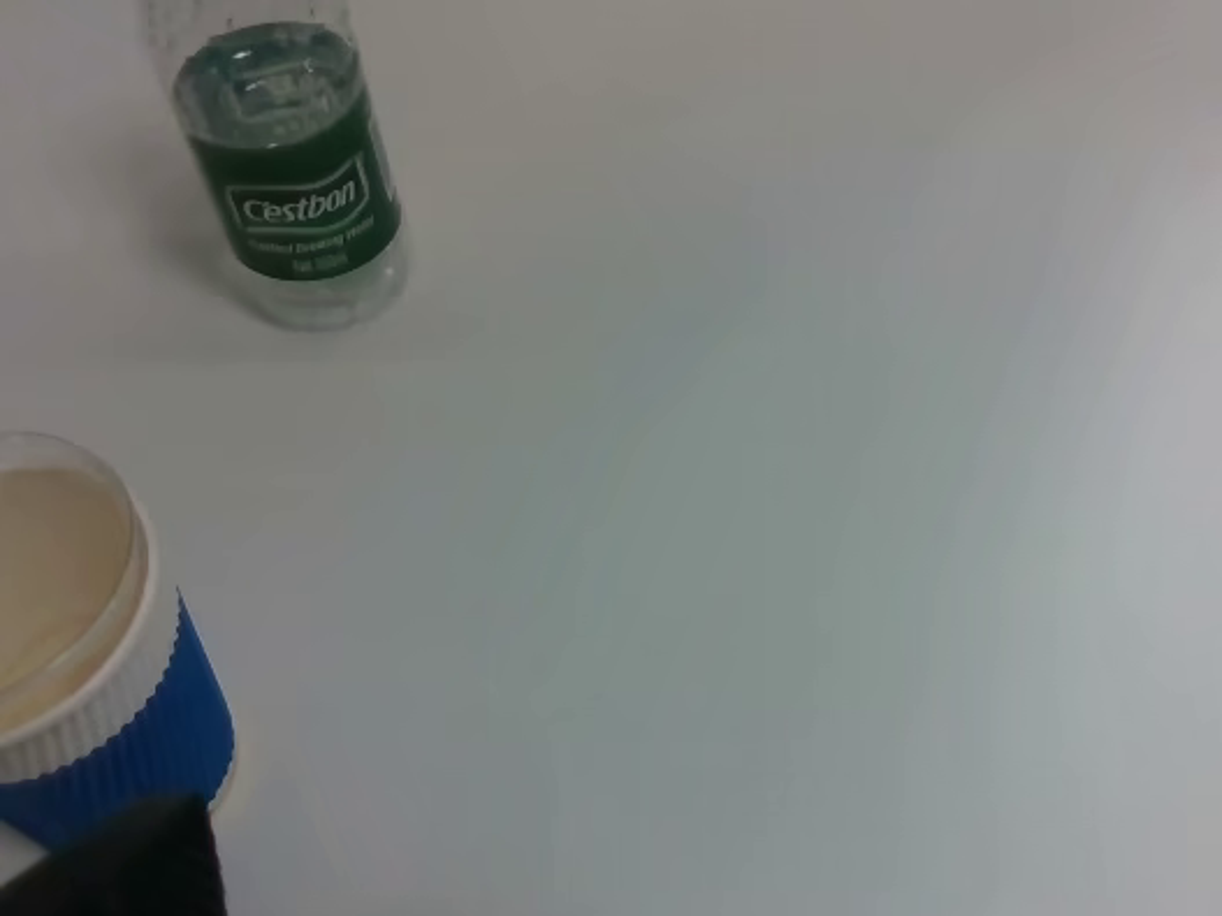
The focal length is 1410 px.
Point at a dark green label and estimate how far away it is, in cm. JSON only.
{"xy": [291, 158], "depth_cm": 41.0}
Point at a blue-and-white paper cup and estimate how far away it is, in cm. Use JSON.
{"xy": [93, 673], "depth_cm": 28.8}
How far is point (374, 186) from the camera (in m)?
0.436
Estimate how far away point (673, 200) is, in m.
0.504
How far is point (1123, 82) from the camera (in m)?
0.565
